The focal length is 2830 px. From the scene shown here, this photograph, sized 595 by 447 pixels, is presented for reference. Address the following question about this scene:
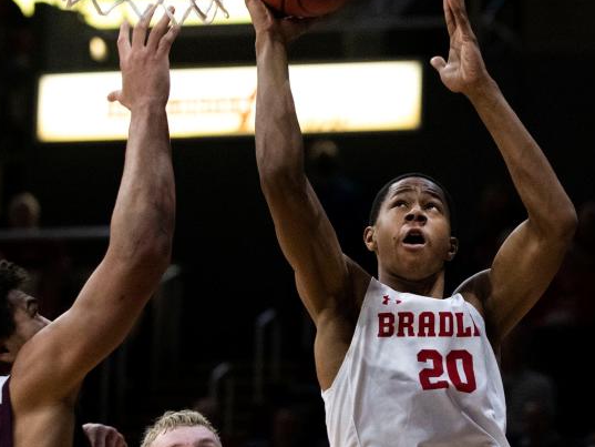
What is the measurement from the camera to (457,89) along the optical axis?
8.09 meters

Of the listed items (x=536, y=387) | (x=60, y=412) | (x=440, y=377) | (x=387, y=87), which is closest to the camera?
(x=60, y=412)

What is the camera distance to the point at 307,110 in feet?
81.3

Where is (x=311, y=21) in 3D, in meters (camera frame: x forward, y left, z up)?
(8.04, -0.04, 0.57)

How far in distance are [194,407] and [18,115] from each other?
8.65 meters

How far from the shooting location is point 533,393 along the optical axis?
17389mm

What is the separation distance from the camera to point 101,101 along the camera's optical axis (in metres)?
25.7

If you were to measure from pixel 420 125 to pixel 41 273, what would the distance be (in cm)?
498

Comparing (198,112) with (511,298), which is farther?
(198,112)

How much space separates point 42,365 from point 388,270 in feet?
6.67

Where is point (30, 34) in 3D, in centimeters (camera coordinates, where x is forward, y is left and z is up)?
(2518, 238, 168)

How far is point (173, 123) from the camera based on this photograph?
2535cm

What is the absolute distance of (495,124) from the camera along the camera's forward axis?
8008 mm

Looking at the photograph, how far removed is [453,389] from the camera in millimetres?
7433

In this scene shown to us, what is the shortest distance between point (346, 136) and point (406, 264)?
56.0ft

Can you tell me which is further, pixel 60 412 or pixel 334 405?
pixel 334 405

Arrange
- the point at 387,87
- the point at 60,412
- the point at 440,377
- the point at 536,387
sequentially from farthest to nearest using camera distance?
1. the point at 387,87
2. the point at 536,387
3. the point at 440,377
4. the point at 60,412

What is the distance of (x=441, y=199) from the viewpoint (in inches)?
315

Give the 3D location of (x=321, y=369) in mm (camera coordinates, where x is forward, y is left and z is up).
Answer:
(7632, -66, -394)

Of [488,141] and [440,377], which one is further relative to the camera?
[488,141]

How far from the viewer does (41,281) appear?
20651 millimetres

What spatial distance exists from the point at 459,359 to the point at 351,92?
56.4 feet

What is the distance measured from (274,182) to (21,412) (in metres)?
1.47
